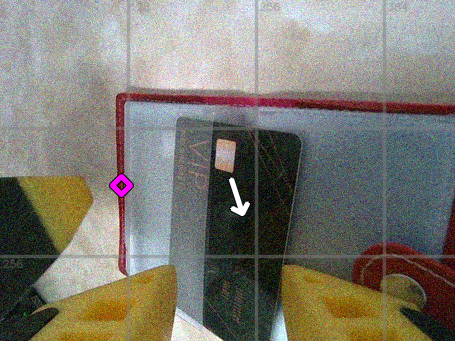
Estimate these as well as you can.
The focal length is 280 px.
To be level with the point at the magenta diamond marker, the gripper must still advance 71 millimetres.
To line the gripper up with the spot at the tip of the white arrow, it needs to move 5 millimetres to the right.
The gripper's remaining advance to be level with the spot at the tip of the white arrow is 18 millimetres.
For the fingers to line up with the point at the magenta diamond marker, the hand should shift 60 millimetres to the left.
